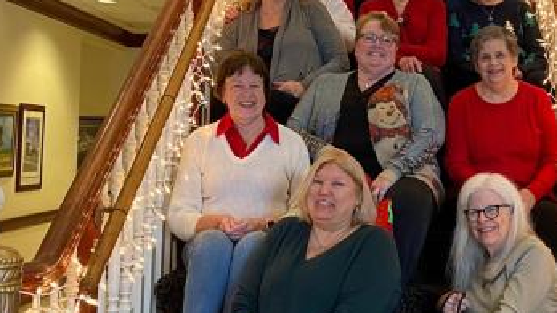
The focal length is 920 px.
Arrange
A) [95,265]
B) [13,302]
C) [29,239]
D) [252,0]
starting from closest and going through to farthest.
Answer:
[13,302] < [95,265] < [252,0] < [29,239]

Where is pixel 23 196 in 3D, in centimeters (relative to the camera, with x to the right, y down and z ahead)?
(-220, 35, 838)

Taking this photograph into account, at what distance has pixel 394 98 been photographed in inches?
132

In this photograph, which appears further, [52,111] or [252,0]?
[52,111]

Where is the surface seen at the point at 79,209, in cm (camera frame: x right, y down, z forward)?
(-47, 13, 228)

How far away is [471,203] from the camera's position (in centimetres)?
255

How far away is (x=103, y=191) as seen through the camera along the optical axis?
2.53 metres

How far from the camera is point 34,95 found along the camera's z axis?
8.23 metres

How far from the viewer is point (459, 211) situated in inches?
104

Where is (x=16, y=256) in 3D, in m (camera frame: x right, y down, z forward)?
(-0.46, 0.18, 1.73)

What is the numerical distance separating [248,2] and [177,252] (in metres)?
1.61

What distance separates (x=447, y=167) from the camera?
3357mm

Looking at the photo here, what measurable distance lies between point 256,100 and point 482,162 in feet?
2.83

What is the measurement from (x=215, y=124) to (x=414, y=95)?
75cm

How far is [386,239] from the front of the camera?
2.48 meters

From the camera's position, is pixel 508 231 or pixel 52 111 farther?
pixel 52 111

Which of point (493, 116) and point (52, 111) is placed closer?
point (493, 116)

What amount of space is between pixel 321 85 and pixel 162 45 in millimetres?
730

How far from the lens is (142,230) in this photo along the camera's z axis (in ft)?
9.64

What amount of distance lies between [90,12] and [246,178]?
20.9 ft

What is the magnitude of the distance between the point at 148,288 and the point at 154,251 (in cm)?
13

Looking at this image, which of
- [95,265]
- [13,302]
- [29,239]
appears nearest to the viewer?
[13,302]

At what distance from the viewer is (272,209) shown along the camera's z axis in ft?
9.82
